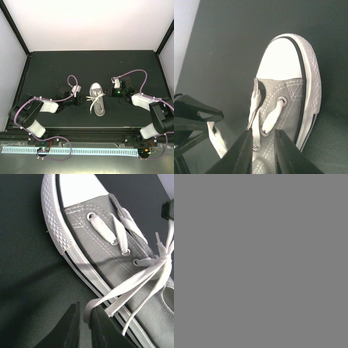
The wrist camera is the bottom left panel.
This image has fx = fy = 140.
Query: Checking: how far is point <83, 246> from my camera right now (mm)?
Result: Roughly 131 mm.
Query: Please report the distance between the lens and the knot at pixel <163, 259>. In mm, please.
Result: Roughly 124 mm.
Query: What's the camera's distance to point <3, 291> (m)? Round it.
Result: Roughly 0.10 m.
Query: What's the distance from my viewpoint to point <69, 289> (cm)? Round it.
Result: Roughly 14 cm.
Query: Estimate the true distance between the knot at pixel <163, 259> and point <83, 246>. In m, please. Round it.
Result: Roughly 0.07 m.
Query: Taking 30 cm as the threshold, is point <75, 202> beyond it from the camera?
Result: No.
